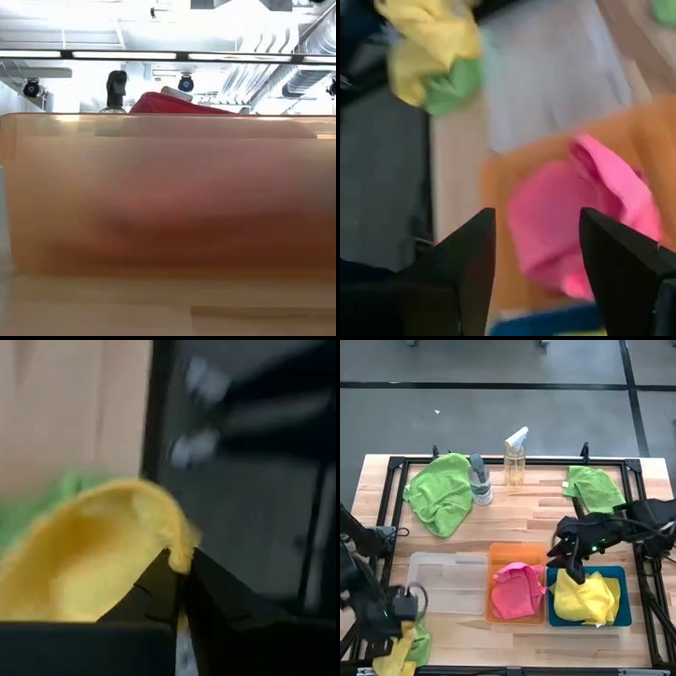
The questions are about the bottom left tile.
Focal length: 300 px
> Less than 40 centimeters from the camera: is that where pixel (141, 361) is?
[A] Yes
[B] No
[A]
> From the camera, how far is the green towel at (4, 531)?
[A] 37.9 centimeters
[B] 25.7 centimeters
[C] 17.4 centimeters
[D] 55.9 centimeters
[B]
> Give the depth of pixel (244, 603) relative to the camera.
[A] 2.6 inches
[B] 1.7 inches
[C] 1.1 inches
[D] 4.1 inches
[A]
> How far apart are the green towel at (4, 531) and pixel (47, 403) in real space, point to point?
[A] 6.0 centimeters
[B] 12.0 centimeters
[B]
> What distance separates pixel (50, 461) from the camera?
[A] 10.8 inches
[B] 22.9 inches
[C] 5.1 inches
[A]
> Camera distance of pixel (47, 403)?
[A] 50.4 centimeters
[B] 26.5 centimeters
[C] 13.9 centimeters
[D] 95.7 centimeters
[B]
